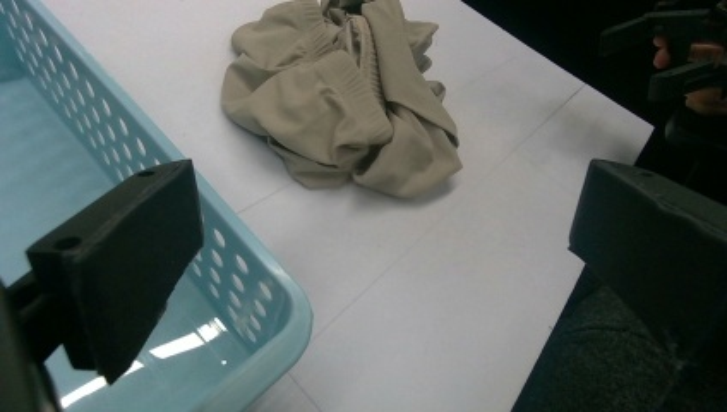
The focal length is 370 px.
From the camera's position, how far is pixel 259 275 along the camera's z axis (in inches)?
5.56

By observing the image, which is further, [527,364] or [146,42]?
[146,42]

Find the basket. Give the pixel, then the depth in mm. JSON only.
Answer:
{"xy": [258, 301], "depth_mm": 152}

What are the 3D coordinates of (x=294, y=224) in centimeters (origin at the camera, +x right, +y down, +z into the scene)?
(-4.6, 1.2, 24.7)

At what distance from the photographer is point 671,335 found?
0.219 ft

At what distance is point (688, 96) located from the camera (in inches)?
14.87

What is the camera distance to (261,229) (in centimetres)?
23.7

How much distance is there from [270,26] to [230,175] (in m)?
0.18

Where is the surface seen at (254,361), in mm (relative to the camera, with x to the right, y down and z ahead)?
(-34, 48, 115)

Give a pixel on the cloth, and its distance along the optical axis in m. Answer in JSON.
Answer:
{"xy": [343, 95], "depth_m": 0.265}

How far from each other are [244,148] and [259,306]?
15.2 cm

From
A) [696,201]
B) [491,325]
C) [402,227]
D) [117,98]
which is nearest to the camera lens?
[696,201]

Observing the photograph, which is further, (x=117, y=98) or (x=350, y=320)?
(x=350, y=320)

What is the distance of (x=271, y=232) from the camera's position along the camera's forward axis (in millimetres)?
237

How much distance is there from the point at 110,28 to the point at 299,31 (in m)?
0.16

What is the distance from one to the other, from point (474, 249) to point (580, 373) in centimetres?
10.3

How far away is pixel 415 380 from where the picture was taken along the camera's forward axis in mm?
210

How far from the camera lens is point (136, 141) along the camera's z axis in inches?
6.58

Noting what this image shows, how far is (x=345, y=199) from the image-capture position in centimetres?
27.2
